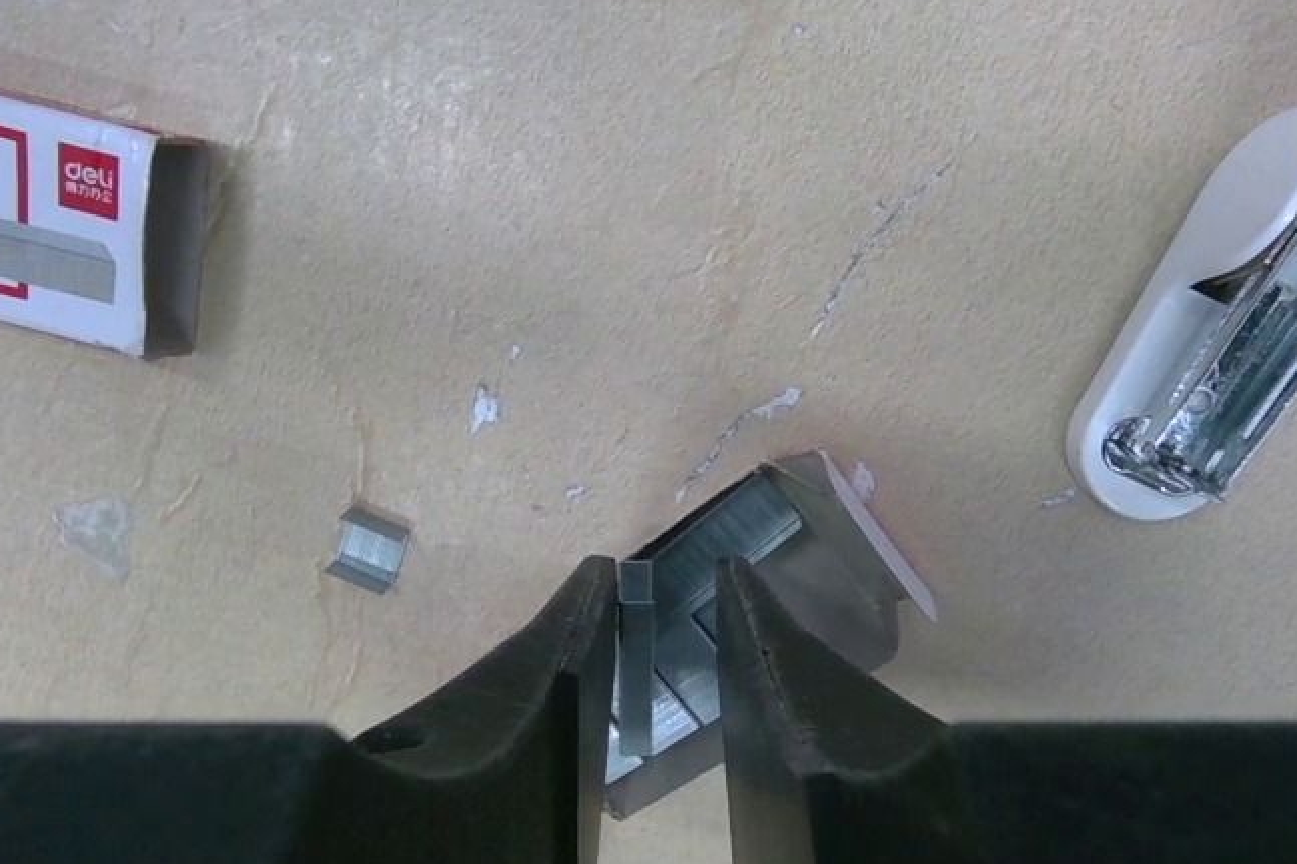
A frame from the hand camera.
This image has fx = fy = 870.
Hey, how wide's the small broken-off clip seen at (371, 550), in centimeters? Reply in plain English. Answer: The span of the small broken-off clip seen at (371, 550) from edge to edge is 1.3 centimeters.
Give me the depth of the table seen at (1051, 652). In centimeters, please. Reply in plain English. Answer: The distance between the lens and the table seen at (1051, 652) is 17.0 centimeters.
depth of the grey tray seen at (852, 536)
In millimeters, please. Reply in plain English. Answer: The z-distance from the camera to the grey tray seen at (852, 536) is 146 millimeters.
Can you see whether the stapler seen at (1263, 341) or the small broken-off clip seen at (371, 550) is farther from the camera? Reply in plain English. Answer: Measured from the camera, the farther of the stapler seen at (1263, 341) and the small broken-off clip seen at (371, 550) is the small broken-off clip.
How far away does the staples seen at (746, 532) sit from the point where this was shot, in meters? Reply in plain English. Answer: The depth of the staples seen at (746, 532) is 0.150 meters.
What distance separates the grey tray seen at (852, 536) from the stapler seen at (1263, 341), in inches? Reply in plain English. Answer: The 3D distance between the grey tray seen at (852, 536) and the stapler seen at (1263, 341) comes to 2.8 inches.
